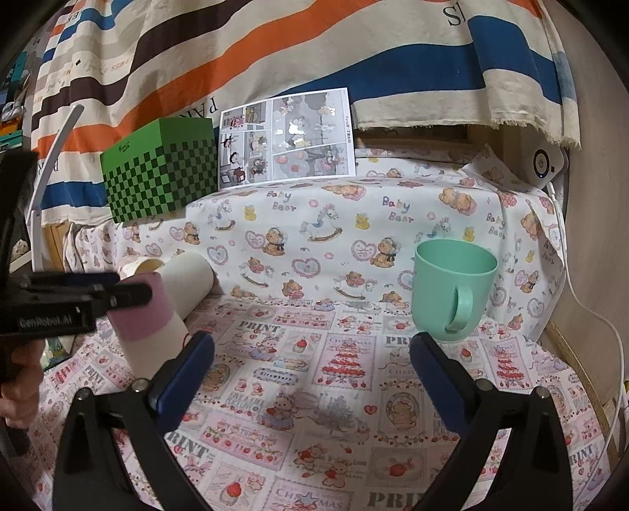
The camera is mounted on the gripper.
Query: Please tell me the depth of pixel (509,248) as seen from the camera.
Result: Around 21.4 cm.
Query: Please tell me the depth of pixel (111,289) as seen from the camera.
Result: Around 11.2 cm.
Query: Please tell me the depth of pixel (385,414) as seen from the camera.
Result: Around 15.7 cm.
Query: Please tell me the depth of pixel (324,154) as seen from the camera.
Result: Around 33.1 cm.
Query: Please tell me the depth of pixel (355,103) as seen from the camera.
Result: Around 29.7 cm.
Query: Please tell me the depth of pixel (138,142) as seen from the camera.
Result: Around 23.4 cm.
